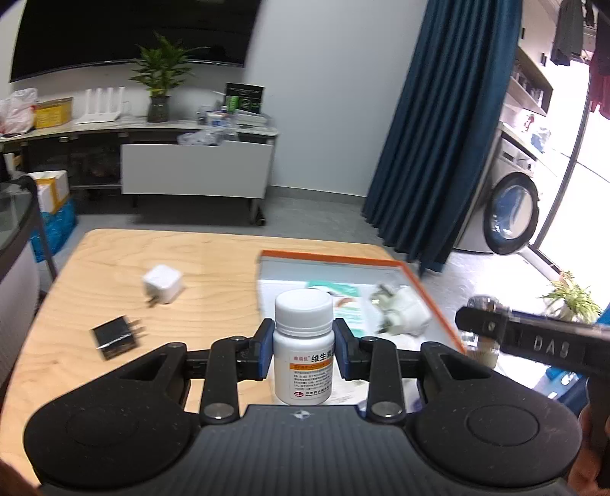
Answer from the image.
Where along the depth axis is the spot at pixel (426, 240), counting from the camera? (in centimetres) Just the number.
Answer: 132.0
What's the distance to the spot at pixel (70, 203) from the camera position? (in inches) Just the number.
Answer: 35.3
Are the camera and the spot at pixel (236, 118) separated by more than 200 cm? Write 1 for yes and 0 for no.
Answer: 0
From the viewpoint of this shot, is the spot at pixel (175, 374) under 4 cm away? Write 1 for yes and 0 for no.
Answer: 0
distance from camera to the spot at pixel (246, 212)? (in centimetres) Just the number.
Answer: 143.5
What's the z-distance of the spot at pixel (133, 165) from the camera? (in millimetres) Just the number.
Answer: 893
